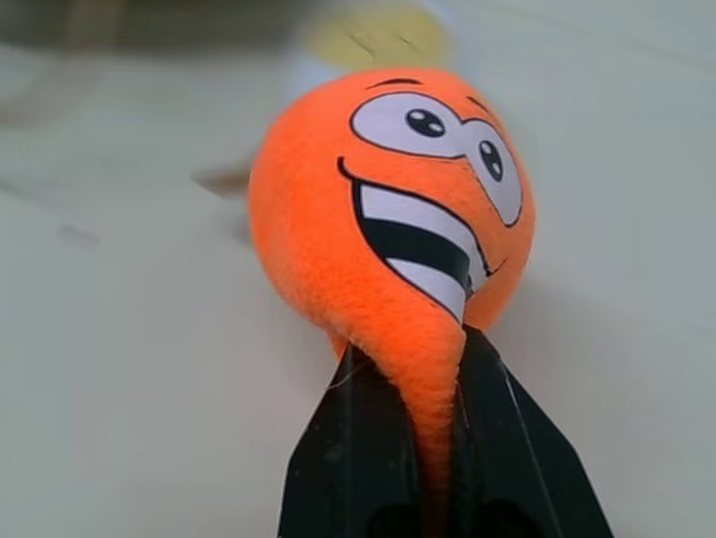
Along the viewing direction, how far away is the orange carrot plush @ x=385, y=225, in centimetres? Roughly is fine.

Estimated at 8 cm.

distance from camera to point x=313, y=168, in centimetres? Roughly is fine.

Looks like 9 cm.

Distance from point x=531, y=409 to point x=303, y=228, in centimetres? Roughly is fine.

About 4 cm.

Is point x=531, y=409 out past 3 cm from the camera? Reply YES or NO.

YES

